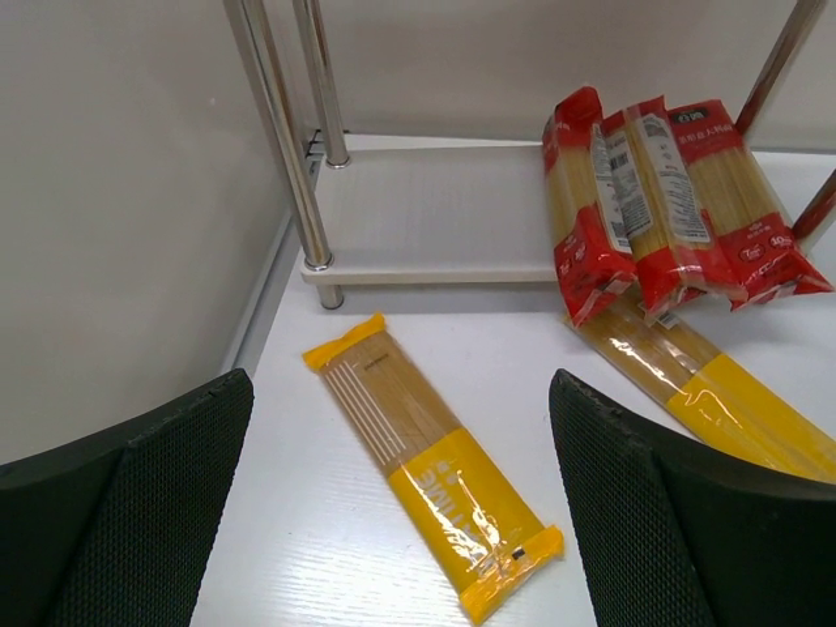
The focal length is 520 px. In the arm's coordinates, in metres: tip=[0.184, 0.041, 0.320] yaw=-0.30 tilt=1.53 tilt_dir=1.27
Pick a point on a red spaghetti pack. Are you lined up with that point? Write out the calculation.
Red spaghetti pack: pixel (593, 260)
Going straight down, the gripper lands at: (428, 582)
Offset right in the image ≈ 0.145 m
Offset up in the image ≈ 0.227 m
Image right, in the arm's axes = (cos(yaw), sin(yaw)) = (cos(-0.30), sin(-0.30)) = (0.955, -0.296)
Image up, in the arm's axes = (-sin(yaw), cos(yaw)) = (0.296, 0.955)
Move = offset right × image right + offset up × image up = 0.145 × (0.955, -0.296) + 0.227 × (0.296, 0.955) = (0.206, 0.174) m
Goal = tip + move = (0.184, 0.041) + (0.206, 0.174) = (0.390, 0.215) m
Distance to move = √(0.206² + 0.174²) = 0.270 m
Lined up (within 0.02 m)? 0.270 ≥ 0.02, so no
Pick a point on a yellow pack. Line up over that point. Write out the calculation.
Yellow pack: pixel (483, 534)
Going straight down, the gripper lands at: (428, 582)
Offset right in the image ≈ 0.044 m
Offset up in the image ≈ 0.029 m
Image right, in the arm's axes = (cos(yaw), sin(yaw)) = (cos(-0.30), sin(-0.30)) = (0.955, -0.296)
Image up, in the arm's axes = (-sin(yaw), cos(yaw)) = (0.296, 0.955)
Move = offset right × image right + offset up × image up = 0.044 × (0.955, -0.296) + 0.029 × (0.296, 0.955) = (0.051, 0.015) m
Goal = tip + move = (0.184, 0.041) + (0.051, 0.015) = (0.235, 0.056) m
Distance to move = √(0.051² + 0.015²) = 0.053 m
Lined up already (within 0.02 m)? 0.053 ≥ 0.02, so no
